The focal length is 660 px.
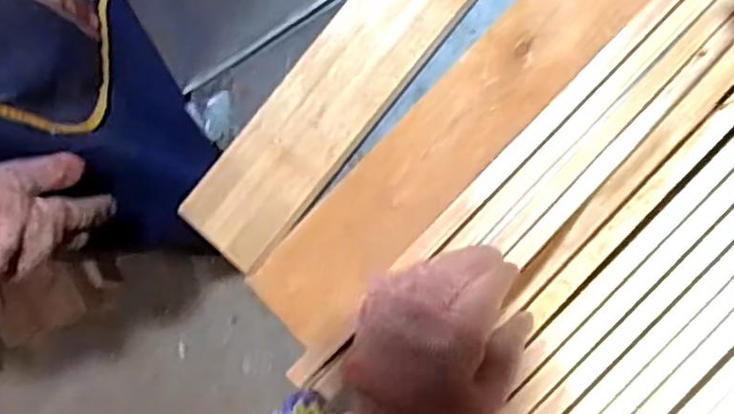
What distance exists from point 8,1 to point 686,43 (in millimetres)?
477

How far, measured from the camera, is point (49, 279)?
3.657ft

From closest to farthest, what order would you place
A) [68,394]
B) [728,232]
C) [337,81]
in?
[728,232] → [337,81] → [68,394]

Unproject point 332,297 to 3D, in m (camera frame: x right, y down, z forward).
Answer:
(-0.023, 0.071, 0.526)

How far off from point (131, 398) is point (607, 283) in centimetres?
117.7

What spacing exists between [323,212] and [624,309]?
0.788 feet

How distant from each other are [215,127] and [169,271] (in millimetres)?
757

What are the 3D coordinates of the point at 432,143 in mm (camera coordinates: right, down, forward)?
(54, -49, 514)

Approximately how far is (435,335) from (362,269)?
172 mm

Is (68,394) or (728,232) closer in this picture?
(728,232)

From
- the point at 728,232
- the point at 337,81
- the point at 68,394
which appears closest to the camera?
the point at 728,232

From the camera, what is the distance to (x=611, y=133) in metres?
0.422

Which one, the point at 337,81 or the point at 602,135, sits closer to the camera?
the point at 602,135

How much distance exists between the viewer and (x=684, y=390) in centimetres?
40.2

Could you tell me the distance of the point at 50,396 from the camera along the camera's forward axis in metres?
1.383

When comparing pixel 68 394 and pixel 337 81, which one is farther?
pixel 68 394

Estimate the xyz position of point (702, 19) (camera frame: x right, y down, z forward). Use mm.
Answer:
(225, -126, 410)

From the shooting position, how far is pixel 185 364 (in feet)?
4.388

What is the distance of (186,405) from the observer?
1.351 m

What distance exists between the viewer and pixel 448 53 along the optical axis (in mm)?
535

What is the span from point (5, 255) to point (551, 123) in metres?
0.407

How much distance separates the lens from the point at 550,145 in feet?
1.429

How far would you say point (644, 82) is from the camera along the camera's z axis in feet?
1.368
